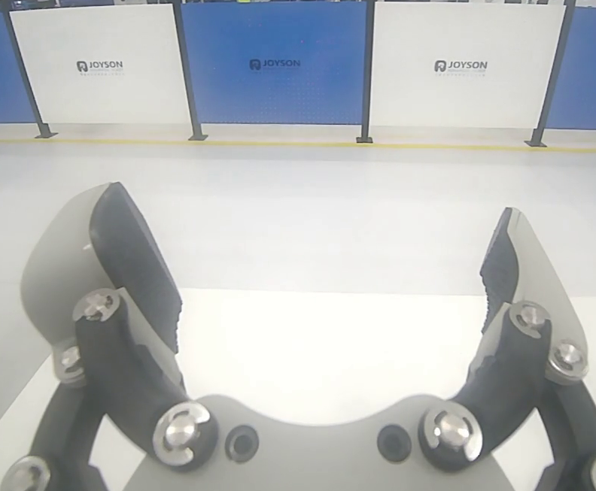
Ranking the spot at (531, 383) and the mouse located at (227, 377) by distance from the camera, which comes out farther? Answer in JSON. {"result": null}
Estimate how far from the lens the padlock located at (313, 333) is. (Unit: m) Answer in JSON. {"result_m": null}
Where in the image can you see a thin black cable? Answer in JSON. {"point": null}
What is the distance between the camera and the tabletop located at (342, 340) in m? Answer in JSON. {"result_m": 0.49}
